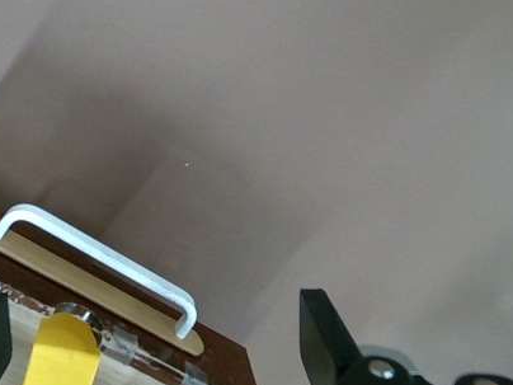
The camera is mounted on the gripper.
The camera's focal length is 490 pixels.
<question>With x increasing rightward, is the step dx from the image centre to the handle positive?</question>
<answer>no</answer>
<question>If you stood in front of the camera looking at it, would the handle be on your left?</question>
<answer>no</answer>
